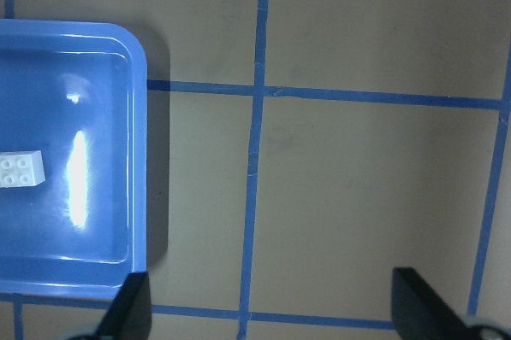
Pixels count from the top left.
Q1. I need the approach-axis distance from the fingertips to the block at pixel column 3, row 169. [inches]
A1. 8.8in

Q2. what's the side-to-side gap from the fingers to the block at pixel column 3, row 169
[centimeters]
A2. Left 24.3cm

